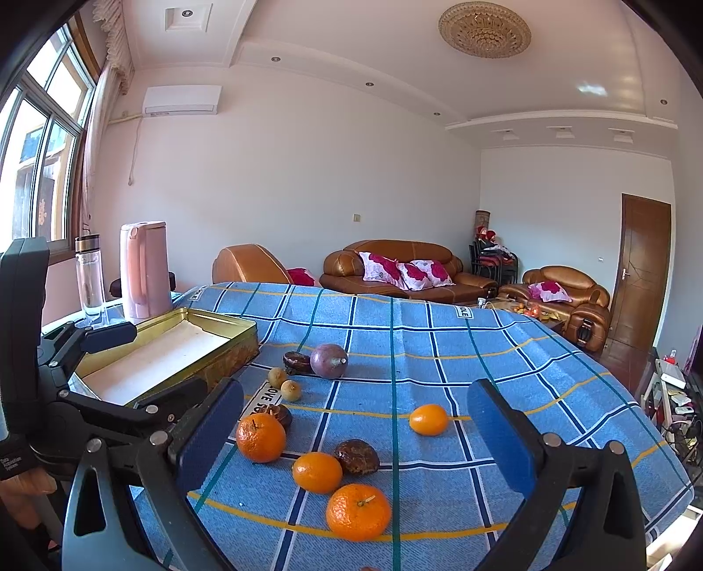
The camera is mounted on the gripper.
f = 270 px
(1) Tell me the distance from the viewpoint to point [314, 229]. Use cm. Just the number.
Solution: 282.7
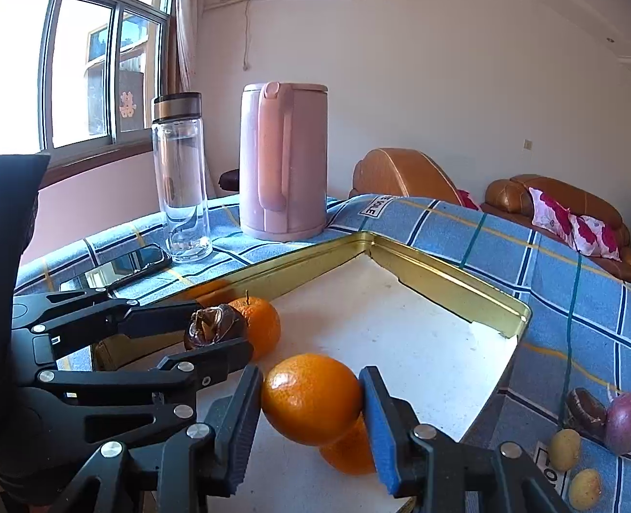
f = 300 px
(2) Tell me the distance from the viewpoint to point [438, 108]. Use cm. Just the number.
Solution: 210.9
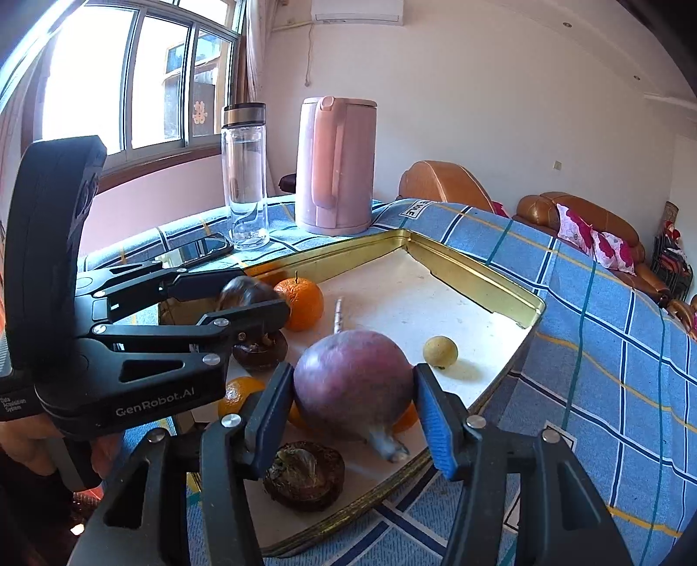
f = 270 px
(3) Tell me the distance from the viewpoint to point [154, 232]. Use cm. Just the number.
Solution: 35.5
